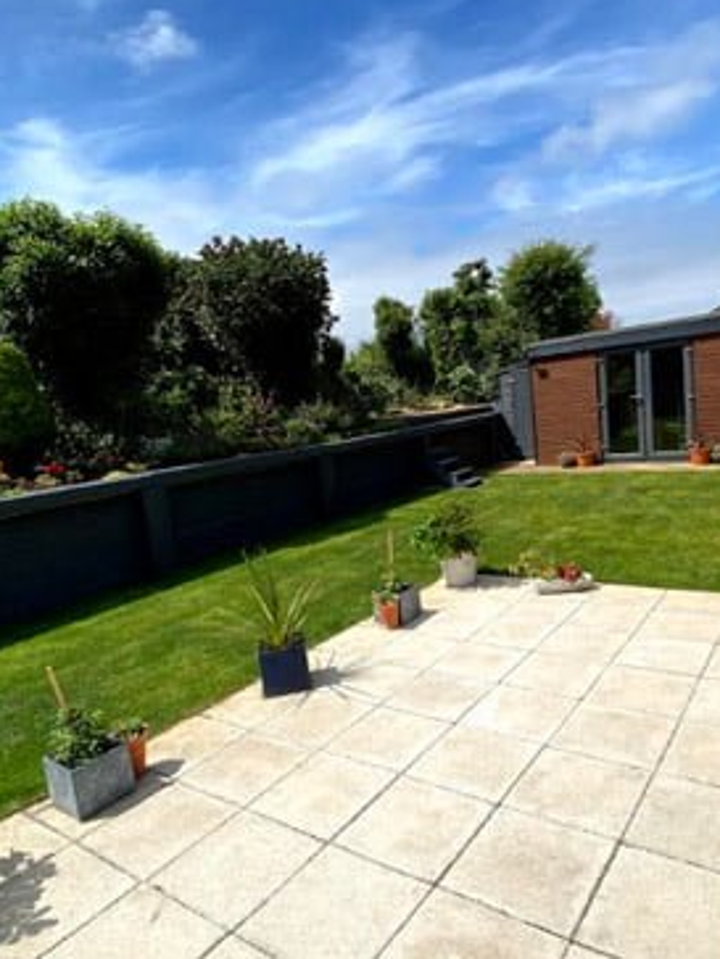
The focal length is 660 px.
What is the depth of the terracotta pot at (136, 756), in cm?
315.4
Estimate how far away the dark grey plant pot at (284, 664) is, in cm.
391.4
